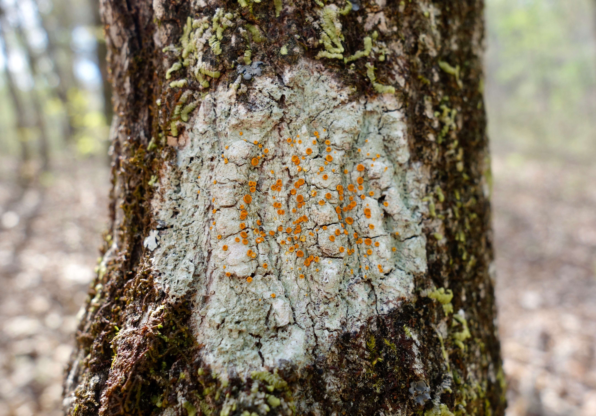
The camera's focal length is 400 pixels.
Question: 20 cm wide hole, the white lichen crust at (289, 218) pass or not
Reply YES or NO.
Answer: YES

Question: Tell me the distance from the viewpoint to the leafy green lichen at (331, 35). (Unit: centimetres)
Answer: 13 cm

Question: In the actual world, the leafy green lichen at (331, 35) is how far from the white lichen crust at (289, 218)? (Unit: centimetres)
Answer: 6 cm

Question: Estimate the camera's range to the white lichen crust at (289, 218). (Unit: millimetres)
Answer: 131 mm

